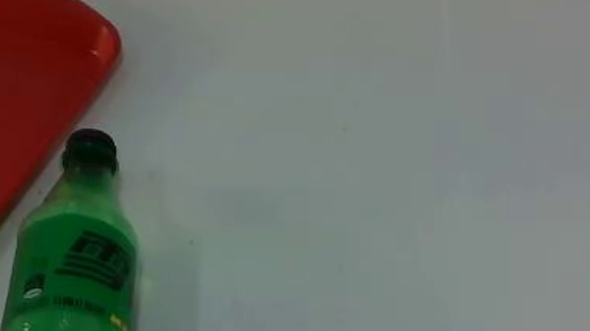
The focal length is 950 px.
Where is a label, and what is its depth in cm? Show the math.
Location: (74, 262)
Edges: (15, 261), (134, 279)
Apparent size = √((134 - 15)² + (279 - 261)²) = 120 px
Physical size ≈ 5.8 cm
Distance = focal length × physical size / apparent size = 950 × 5.8 / 120 = 45.9 cm
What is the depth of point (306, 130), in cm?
59.0
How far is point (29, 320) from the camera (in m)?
0.430
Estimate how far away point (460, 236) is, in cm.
52.8
